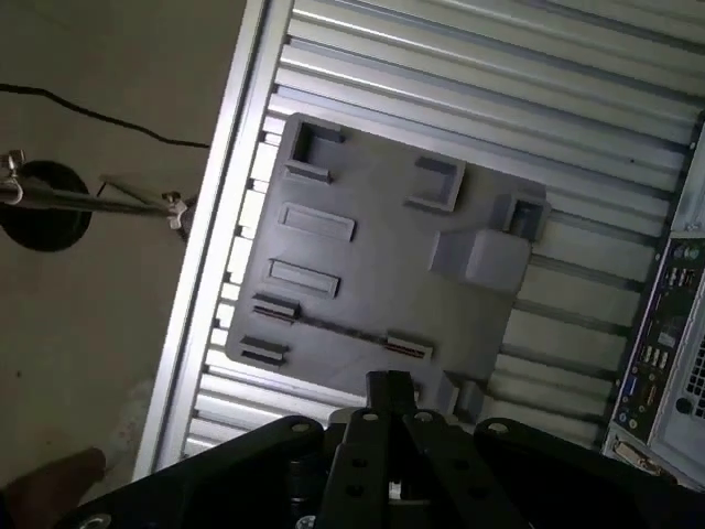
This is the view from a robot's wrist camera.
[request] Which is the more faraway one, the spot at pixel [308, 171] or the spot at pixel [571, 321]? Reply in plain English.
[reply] The spot at pixel [571, 321], I'd say.
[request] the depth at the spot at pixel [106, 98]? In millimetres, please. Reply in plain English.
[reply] It's 1121mm away.
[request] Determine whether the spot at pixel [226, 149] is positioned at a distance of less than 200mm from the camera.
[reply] no
